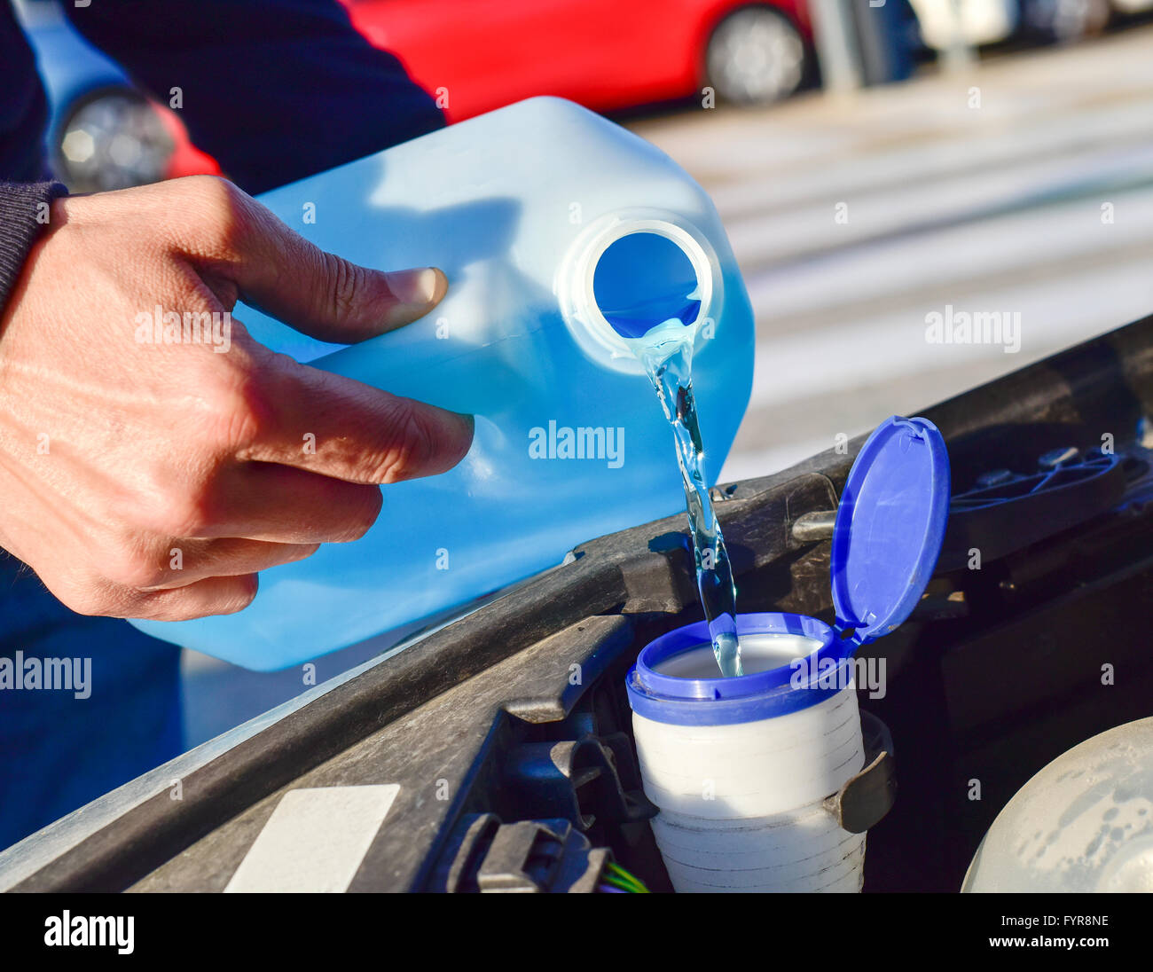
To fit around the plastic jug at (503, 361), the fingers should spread 17.5 cm.
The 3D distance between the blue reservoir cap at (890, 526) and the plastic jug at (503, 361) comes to 14.1 cm.
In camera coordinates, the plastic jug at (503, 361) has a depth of 52.2 cm.
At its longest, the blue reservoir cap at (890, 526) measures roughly 6.3 cm.
